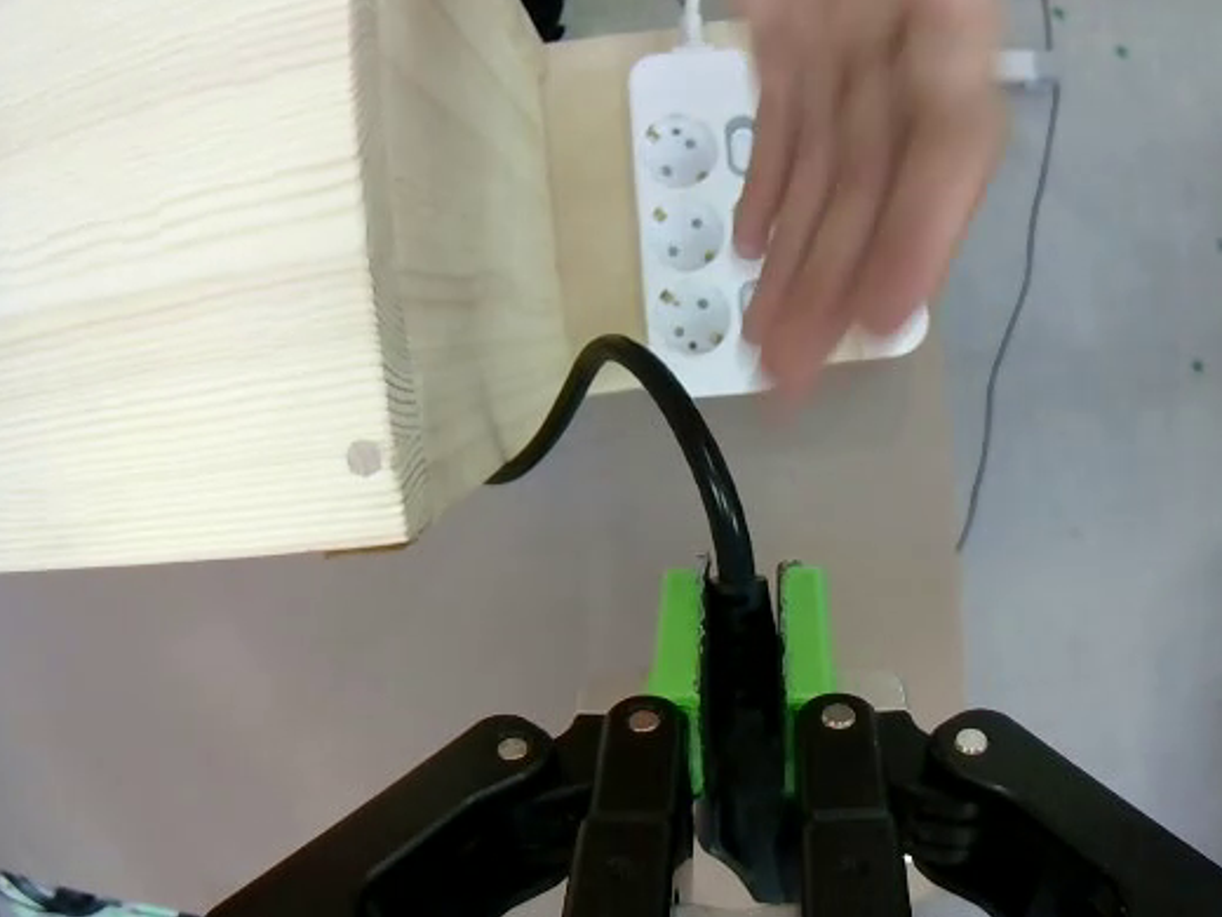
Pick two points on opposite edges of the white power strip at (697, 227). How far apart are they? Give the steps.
Physical span ≈ 17.9 cm
Edge pixels: (690, 45), (704, 395)
Span in pixels = √((704 − 690)² + (395 − 45)²) = 350 px
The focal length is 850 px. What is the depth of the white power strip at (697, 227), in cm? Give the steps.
Distance from the camera = focal length × physical span ÷ span in pixels = 850 × 17.9 ÷ 350 = 43.5 cm
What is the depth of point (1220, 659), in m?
1.523
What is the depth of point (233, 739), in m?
0.520
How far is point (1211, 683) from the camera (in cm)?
152.6
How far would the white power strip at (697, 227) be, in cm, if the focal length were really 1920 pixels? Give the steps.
Distance from the camera = focal length × physical span ÷ span in pixels = 1920 × 17.9 ÷ 350 = 98.2 cm
